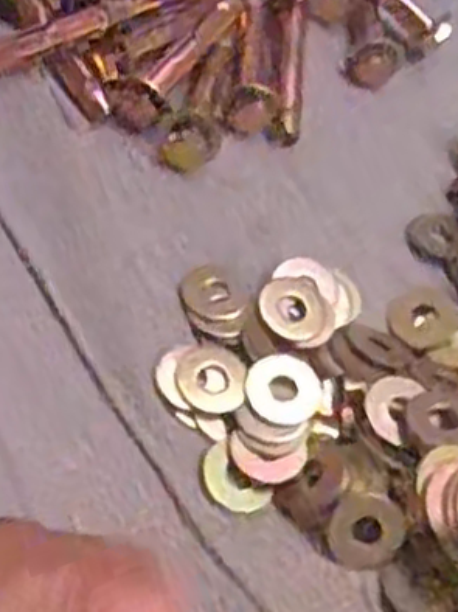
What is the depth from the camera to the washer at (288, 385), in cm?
28.6
